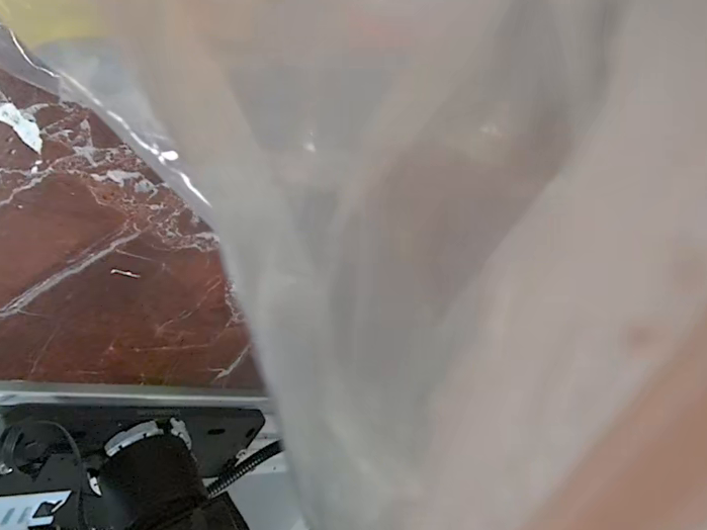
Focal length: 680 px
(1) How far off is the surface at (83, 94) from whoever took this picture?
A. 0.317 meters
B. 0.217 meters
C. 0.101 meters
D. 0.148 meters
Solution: A
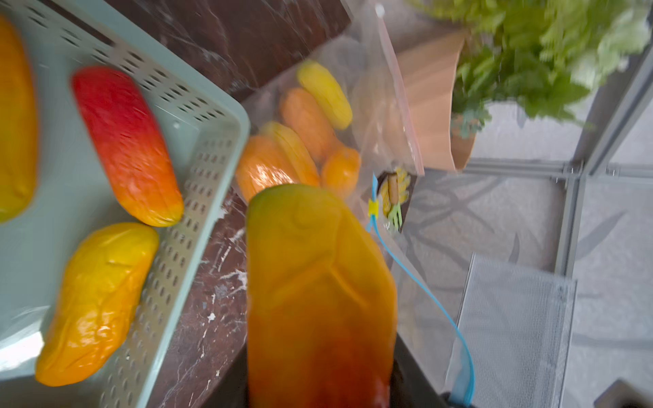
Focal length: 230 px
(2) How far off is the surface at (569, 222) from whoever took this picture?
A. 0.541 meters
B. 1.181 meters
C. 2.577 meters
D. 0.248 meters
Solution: A
